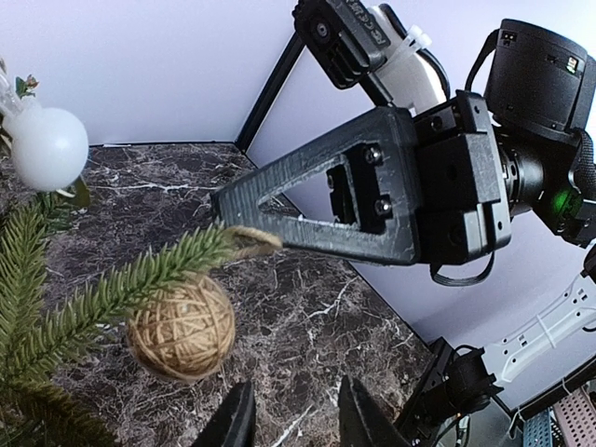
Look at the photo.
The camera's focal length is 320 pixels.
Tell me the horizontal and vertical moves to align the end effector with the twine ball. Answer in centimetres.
Left by 4.2 cm, up by 0.6 cm
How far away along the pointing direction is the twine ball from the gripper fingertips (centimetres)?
Approx. 1.8 cm
